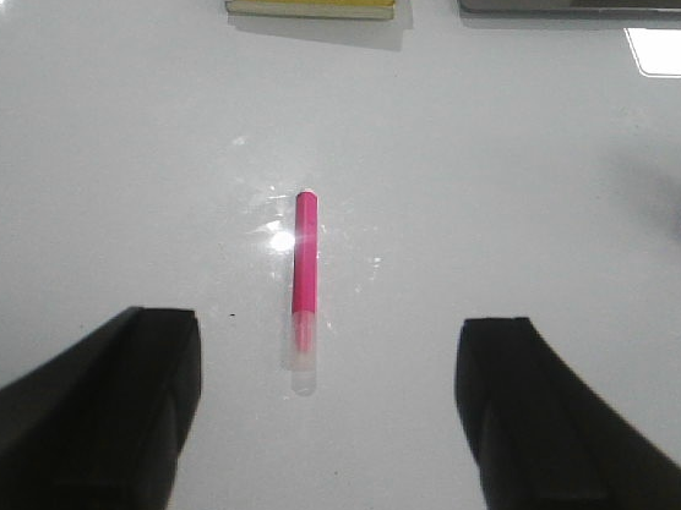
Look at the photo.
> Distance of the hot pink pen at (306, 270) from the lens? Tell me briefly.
The distance between the lens and the hot pink pen at (306, 270) is 15.9 in.
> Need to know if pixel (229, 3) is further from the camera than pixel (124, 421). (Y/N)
Y
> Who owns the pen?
I can't tell from the photo who owns it.
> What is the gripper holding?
Nothing, it's empty.
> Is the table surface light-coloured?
Yes, it's light grey.
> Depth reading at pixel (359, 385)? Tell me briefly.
Along the camera's viewing axis, pixel (359, 385) is 14.9 in out.
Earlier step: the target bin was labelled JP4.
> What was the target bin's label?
JP4
